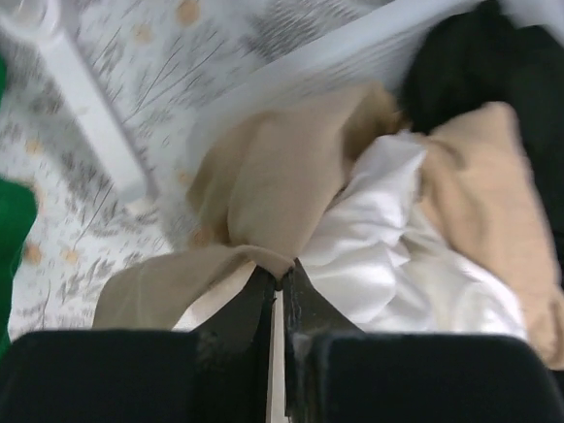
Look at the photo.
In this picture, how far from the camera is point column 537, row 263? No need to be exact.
26 centimeters.
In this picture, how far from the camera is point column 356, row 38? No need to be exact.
24 centimeters.
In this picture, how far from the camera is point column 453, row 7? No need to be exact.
24 centimeters.
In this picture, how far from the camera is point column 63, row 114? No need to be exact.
35 centimeters.
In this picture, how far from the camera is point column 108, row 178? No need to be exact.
36 centimeters.
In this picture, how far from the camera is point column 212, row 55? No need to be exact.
34 centimeters.
